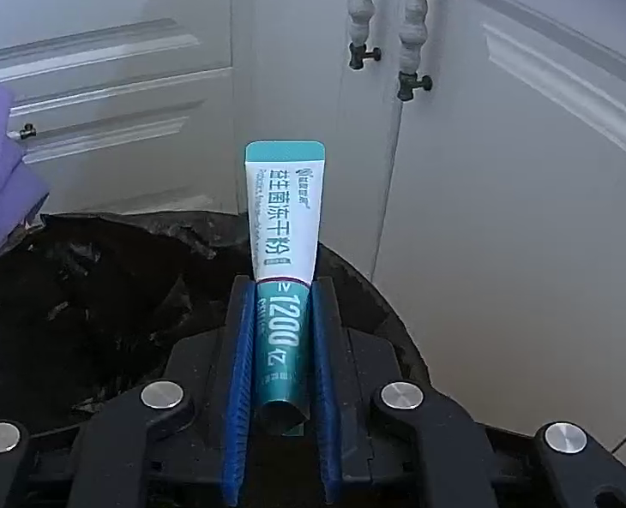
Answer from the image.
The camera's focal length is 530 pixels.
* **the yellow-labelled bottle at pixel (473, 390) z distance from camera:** Not in view
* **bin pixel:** (78, 297)
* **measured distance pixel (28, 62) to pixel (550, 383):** 76.1 cm
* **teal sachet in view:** True
